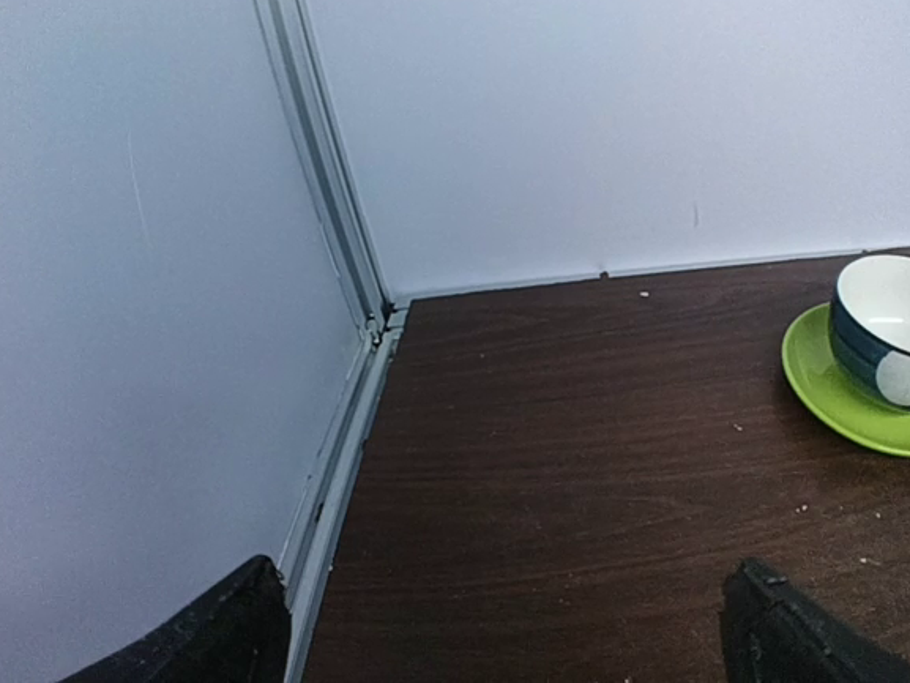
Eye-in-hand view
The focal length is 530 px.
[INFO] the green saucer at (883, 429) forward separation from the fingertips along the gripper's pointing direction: 14cm.
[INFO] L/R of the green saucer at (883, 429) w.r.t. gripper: Right.
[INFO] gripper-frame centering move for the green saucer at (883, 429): 22cm to the right, 8cm down.
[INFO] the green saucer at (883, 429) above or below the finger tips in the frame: Above.
